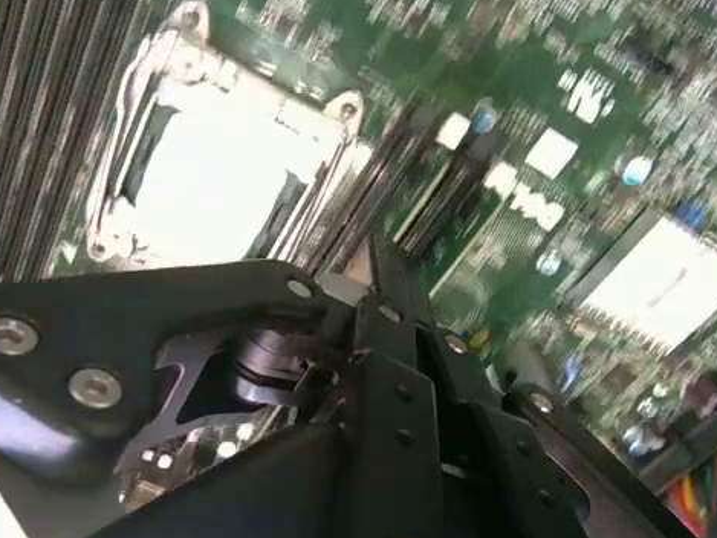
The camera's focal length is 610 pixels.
Input: How much distance separates the camera from the spot at pixel (x=112, y=437) in centimetres? A rough figure will do. Format: JSON
Output: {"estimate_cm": 7}
Input: How much distance separates the camera from the spot at pixel (x=437, y=245) in centimetres? A rough figure will do. Format: JSON
Output: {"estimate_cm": 21}
Input: How much distance separates the camera from the spot at pixel (x=610, y=107) in centimetres? A rough figure will do. Format: JSON
Output: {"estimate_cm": 20}
Input: How much distance separates the camera from the spot at pixel (x=702, y=393) in centimetres? A rough figure will do. Format: JSON
Output: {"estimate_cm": 25}
Input: How much distance separates the camera from the spot at pixel (x=477, y=152) in centimetres? A rough figure will do. Format: JSON
Output: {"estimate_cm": 19}
